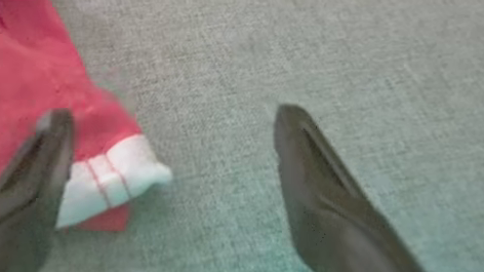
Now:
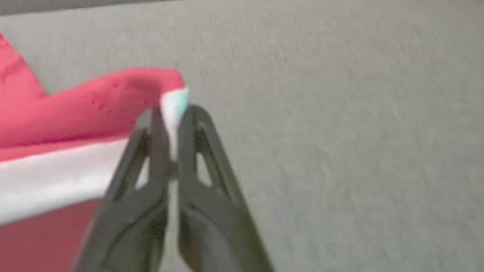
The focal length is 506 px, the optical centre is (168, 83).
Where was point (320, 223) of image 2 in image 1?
out of view
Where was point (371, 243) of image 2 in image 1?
out of view
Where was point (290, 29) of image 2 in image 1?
out of view
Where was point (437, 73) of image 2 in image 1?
out of view
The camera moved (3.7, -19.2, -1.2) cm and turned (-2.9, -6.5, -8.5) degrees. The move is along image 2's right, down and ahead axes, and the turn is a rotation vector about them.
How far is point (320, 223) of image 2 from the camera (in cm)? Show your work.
Match in image 1: out of view, so can't triangulate
Depth by eye ≈ 25.1 cm
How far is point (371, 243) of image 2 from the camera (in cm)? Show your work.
Match in image 1: out of view, so can't triangulate
Depth by eye ≈ 24.4 cm
